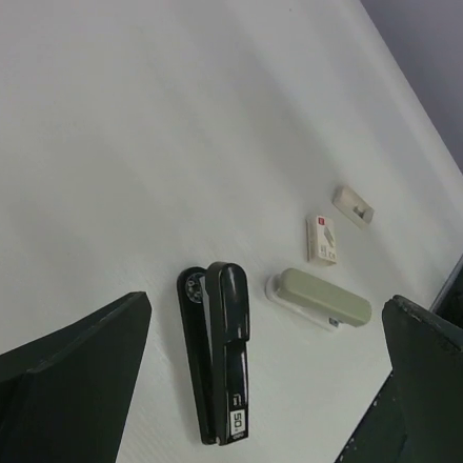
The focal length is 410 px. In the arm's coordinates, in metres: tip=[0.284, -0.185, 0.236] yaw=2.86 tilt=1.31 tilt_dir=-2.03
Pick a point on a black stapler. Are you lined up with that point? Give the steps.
Black stapler: pixel (215, 292)
Spot straight below the gripper: (115, 366)
Gap right in the picture: about 0.057 m
Gap up in the picture: about 0.055 m
Picture right, in the arm's axes = (cos(yaw), sin(yaw)) = (cos(2.86), sin(2.86)) = (-0.961, 0.278)
Picture up, in the arm's axes = (-sin(yaw), cos(yaw)) = (-0.278, -0.961)
Move = gap right * picture right + gap up * picture up = 0.057 * (-0.961, 0.278) + 0.055 * (-0.278, -0.961) = (-0.070, -0.037) m
New position = tip + move = (0.284, -0.185) + (-0.070, -0.037) = (0.214, -0.222) m
Distance to move = sqrt((-0.070)^2 + (-0.037)^2) = 0.079 m
Lined up (within 0.02 m)? 0.079 >= 0.02, so no
